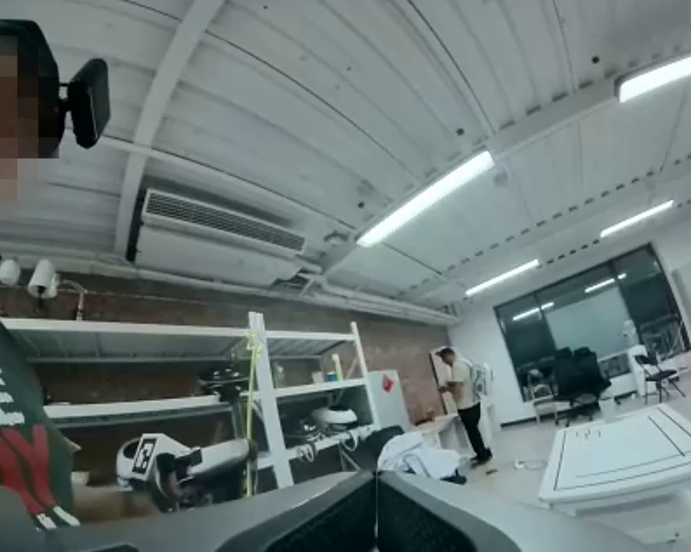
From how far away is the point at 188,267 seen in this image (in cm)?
219.4

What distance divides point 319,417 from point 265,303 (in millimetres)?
1363

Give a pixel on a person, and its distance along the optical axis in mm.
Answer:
[460,399], 3049 mm

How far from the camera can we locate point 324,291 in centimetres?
308.6

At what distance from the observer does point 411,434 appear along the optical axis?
1.839 meters

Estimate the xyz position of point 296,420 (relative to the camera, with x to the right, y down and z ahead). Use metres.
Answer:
(-0.410, 1.102, 1.841)

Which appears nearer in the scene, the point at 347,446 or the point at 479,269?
the point at 347,446

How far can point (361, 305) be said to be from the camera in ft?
11.546

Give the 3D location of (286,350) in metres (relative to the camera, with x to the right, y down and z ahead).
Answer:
(-0.573, 0.690, 2.413)

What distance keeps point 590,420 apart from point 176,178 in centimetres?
578.8

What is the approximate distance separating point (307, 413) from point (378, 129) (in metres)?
2.500

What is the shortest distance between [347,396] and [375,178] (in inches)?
80.47

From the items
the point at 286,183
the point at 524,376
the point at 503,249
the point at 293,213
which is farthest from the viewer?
the point at 524,376

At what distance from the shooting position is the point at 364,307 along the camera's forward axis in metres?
3.596

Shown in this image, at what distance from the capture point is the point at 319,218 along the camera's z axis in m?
2.557

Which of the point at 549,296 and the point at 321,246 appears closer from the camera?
the point at 321,246

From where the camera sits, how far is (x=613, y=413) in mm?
774

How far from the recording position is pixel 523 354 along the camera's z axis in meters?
4.656
